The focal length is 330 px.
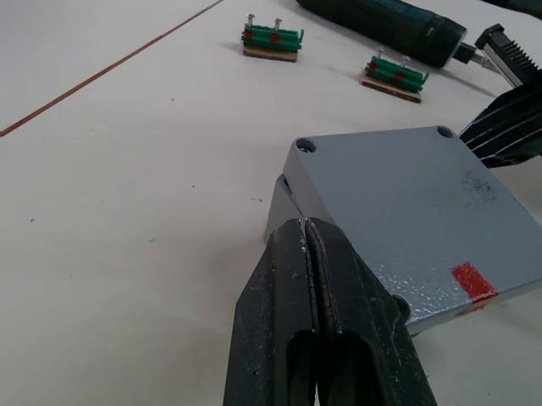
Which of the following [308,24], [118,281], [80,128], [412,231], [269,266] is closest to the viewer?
[269,266]

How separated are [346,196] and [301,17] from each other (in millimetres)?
267

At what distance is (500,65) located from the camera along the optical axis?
18.7 centimetres

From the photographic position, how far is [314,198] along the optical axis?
0.359ft

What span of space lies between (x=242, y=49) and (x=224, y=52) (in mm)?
15

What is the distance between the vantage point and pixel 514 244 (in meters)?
0.111

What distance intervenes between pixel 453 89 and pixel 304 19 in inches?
5.83

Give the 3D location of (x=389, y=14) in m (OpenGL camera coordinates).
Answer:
(0.104, 0.165, -0.295)

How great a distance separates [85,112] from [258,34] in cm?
13.7

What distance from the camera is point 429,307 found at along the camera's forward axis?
0.091 m

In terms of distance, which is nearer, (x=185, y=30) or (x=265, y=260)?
(x=265, y=260)

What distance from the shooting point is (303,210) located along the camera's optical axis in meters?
0.117

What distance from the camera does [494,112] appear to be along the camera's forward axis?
0.536 ft

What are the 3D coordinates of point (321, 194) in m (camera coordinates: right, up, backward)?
(0.016, 0.002, -0.107)

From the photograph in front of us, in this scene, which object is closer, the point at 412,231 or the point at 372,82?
the point at 412,231

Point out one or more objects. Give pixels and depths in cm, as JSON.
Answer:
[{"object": "lid", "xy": [406, 208], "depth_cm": 11.2}]

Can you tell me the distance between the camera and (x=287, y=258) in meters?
0.077

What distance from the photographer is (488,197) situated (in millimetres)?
123
